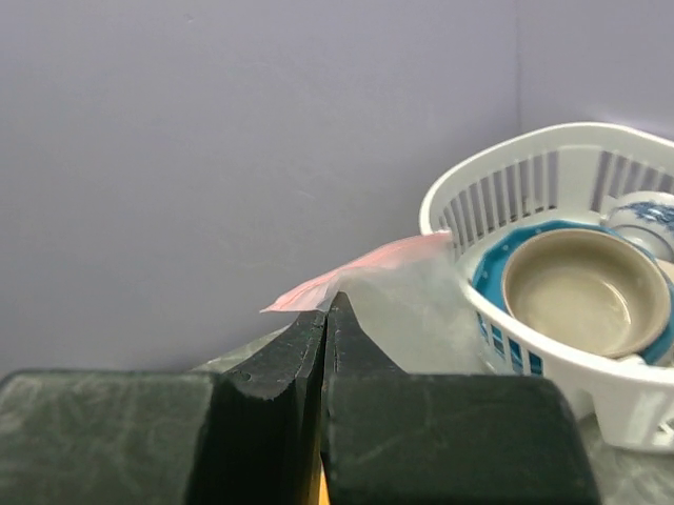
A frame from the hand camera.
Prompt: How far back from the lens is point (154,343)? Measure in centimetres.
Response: 61.4 cm.

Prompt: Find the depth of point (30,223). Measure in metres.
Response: 0.477 m.

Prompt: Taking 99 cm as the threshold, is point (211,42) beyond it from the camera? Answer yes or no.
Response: No.

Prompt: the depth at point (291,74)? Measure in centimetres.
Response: 50.3 cm.

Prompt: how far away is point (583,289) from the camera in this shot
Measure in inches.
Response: 17.6 in.

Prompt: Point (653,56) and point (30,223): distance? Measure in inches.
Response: 29.1 in.

